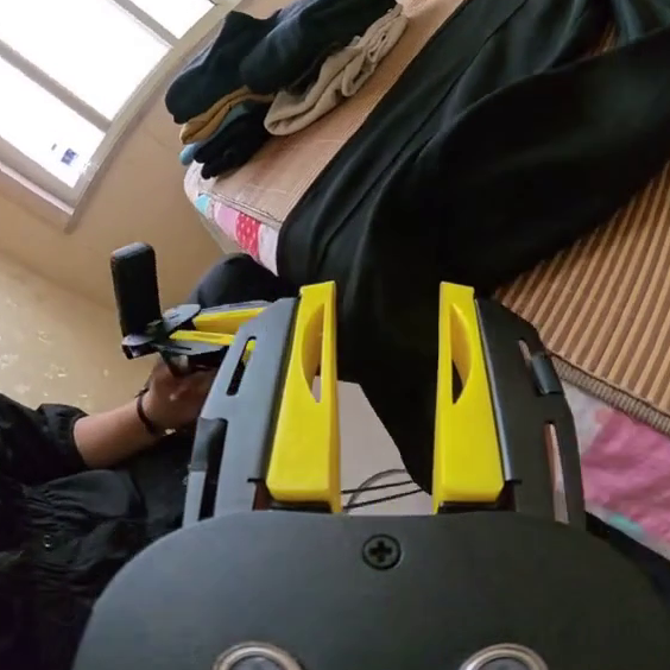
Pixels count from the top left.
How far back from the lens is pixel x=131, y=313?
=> I'd estimate 314 mm.
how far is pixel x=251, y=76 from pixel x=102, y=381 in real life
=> Looks like 917 mm.
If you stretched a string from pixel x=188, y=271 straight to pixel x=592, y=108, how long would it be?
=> Somewhere around 1481 mm.
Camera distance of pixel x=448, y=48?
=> About 295 mm from the camera.
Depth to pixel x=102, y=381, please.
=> 886 mm.
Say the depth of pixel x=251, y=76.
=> That's 401 mm.
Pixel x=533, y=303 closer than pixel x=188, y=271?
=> yes
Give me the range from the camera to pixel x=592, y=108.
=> Somewhere near 136 mm.
